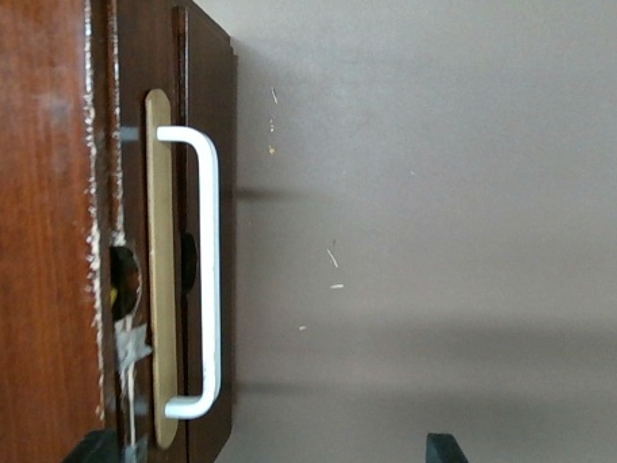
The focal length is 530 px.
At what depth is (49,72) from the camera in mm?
237

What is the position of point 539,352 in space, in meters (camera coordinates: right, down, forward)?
(0.186, 0.098, 0.420)

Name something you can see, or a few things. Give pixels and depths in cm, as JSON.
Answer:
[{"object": "handle", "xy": [206, 275], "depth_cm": 28.8}]

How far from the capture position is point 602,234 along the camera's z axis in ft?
1.331

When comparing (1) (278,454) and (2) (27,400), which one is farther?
(1) (278,454)

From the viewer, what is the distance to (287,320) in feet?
1.472

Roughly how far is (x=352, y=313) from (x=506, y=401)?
5.74 inches

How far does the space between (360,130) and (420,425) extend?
252 millimetres

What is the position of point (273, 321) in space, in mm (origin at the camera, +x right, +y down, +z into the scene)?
(-30, 78, 451)

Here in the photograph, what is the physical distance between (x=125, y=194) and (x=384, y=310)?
0.251 meters

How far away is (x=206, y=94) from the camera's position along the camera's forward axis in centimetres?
36.1

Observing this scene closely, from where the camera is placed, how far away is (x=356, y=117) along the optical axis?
1.396ft

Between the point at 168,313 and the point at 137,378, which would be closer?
the point at 137,378

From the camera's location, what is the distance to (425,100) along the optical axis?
0.417 m

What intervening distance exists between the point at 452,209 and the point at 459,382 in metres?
0.144

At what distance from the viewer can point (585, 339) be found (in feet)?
1.359

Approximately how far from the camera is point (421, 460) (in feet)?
1.450

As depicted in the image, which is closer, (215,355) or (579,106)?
(215,355)
